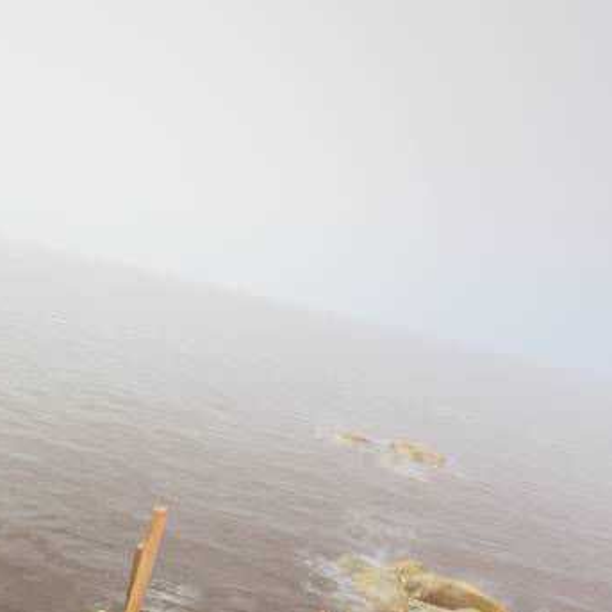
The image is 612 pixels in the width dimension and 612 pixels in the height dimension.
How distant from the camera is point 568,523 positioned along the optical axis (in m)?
42.6

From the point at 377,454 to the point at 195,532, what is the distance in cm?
2208

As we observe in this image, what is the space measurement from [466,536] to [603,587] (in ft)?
23.5

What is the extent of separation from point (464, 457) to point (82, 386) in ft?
120

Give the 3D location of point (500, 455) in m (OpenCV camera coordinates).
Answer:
(20.43, 16.21, 62.35)

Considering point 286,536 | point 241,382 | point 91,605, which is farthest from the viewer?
point 241,382

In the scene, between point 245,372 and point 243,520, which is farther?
point 245,372

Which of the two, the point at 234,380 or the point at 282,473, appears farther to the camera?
the point at 234,380

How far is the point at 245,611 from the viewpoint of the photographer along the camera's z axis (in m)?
20.2

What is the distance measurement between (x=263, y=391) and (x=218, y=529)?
39.1 metres

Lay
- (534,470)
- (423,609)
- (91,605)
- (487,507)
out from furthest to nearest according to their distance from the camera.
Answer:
(534,470)
(487,507)
(423,609)
(91,605)

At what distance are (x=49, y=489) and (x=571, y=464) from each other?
60.4 m

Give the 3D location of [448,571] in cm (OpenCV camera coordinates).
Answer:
(687, 1315, 2844)

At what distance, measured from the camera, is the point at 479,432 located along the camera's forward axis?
7457cm

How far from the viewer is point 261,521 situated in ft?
93.4

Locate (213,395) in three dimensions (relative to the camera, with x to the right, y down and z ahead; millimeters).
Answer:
(-9489, 9145, 56506)

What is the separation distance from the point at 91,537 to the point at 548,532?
30421 millimetres

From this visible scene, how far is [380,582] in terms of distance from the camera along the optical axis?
2270 cm

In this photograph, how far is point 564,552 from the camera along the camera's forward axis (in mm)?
35991

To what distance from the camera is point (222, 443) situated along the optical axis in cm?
4048

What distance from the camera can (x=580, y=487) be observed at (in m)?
56.2

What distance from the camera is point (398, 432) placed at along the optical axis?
61128 mm

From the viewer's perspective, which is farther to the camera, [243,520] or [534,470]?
[534,470]
